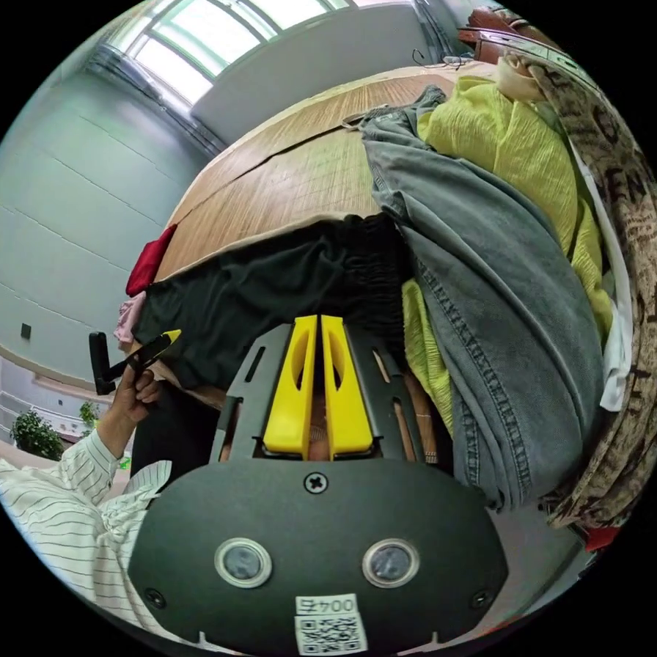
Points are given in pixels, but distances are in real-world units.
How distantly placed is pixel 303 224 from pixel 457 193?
0.222 metres

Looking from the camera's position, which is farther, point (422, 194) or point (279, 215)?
point (279, 215)

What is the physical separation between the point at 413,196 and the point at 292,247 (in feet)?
0.644

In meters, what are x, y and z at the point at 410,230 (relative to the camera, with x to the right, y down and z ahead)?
(0.087, -0.103, 0.192)

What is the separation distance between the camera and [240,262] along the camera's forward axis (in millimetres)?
385

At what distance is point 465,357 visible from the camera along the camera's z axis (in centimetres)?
15.6

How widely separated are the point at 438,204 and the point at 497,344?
0.480ft

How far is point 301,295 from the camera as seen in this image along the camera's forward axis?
283 millimetres

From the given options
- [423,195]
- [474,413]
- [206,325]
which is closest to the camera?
[474,413]

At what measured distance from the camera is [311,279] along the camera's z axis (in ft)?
0.927

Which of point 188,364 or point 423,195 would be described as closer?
point 423,195

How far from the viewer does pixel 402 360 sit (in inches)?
7.31

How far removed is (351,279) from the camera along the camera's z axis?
21.6 centimetres

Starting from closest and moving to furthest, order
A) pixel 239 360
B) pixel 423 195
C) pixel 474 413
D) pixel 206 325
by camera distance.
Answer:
pixel 474 413, pixel 423 195, pixel 239 360, pixel 206 325

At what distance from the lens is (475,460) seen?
0.132 m

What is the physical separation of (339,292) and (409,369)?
0.112 metres

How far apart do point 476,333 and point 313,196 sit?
1.356 ft

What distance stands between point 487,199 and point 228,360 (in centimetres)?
40.5

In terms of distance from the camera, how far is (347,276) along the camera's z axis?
0.717 ft

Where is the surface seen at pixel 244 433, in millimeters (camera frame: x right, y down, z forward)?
(-28, 36, 60)

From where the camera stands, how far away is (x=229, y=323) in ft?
1.149

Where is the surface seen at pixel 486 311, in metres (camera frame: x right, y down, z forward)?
(0.129, -0.014, 0.137)

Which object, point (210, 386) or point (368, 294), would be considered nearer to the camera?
point (368, 294)
